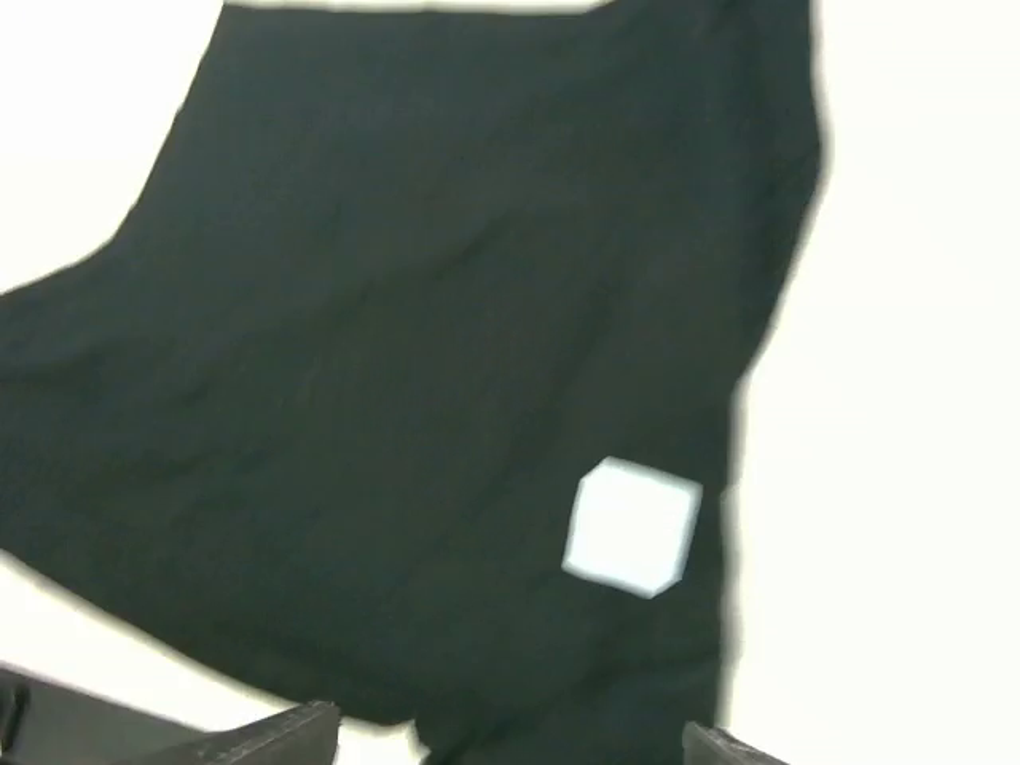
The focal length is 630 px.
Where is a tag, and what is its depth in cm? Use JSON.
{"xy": [633, 523], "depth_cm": 32.1}
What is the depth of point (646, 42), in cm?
38.4
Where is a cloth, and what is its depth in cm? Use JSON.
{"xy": [400, 353], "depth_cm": 37.4}
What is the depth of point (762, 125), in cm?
35.2
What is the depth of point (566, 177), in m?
0.37
